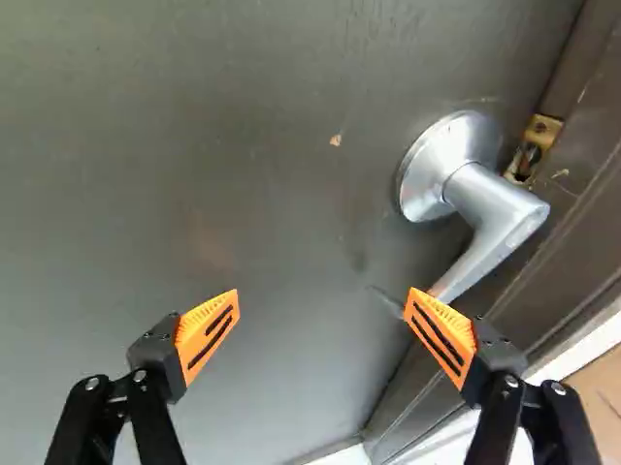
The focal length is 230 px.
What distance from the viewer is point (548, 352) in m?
0.195

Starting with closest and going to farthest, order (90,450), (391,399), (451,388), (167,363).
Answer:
(90,450) → (167,363) → (451,388) → (391,399)

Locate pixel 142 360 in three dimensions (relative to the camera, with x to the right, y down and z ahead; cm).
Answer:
(-8.1, 5.4, 10.6)

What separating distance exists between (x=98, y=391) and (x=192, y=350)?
41mm

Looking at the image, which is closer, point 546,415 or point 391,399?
point 546,415

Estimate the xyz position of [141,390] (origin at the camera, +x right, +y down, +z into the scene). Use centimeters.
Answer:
(-7.6, 6.3, 9.7)

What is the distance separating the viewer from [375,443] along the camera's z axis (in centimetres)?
68.7

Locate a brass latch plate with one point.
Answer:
[533,149]

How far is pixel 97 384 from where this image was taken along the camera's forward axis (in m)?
0.099

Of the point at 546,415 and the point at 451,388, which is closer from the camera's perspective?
the point at 546,415

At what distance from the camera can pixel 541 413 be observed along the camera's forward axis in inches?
3.72

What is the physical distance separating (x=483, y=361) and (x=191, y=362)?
0.151m

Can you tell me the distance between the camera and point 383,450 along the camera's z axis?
2.118ft

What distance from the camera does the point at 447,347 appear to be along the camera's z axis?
5.19 inches

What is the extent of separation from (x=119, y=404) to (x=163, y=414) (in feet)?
0.103

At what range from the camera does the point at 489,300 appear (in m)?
0.236

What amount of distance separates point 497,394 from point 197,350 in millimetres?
151

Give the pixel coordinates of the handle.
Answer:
[496, 218]

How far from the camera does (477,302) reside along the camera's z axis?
0.829 feet
